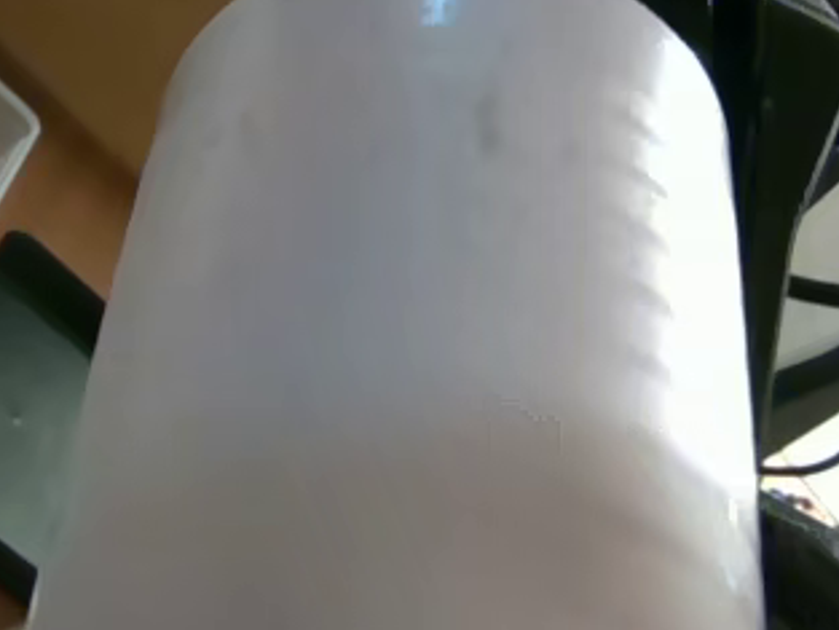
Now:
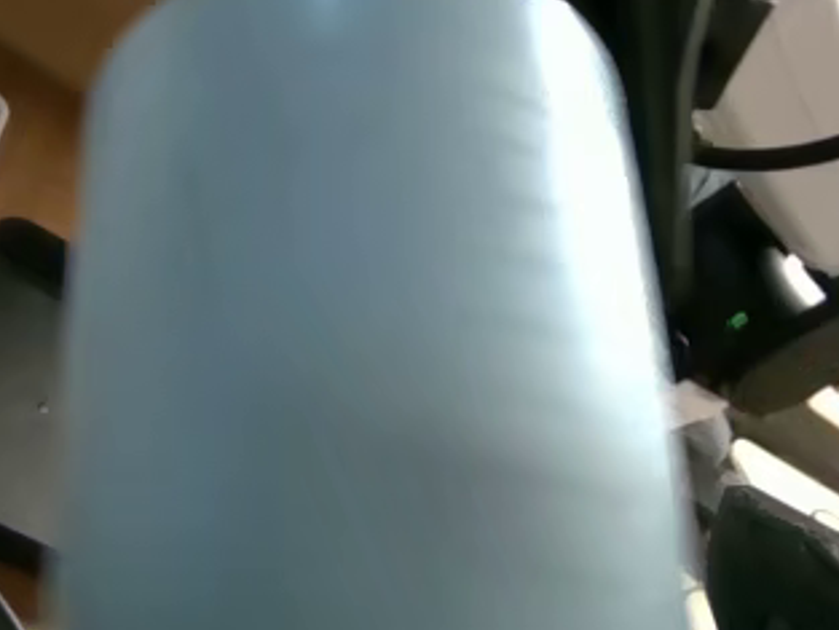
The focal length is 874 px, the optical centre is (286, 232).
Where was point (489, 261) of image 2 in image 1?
moved
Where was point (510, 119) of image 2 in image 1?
moved
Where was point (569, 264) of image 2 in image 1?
moved
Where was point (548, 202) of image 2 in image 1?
moved
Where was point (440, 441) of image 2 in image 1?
moved
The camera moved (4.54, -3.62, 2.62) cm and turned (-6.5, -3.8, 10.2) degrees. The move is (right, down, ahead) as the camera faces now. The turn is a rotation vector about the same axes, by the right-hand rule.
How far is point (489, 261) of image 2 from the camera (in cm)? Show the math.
In image 1: it moved, so can't triangulate
Depth by eye: about 7.9 cm
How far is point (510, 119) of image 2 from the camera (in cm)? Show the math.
In image 1: it moved, so can't triangulate
Depth by eye: about 8.9 cm
